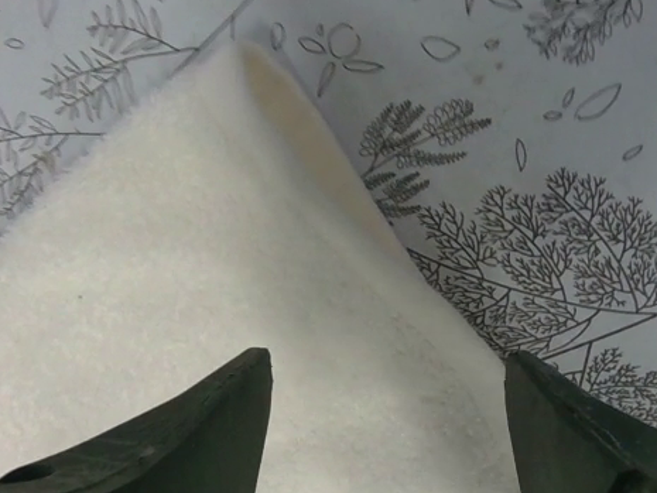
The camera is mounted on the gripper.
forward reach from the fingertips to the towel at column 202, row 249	1.7 in
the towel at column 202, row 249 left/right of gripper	left
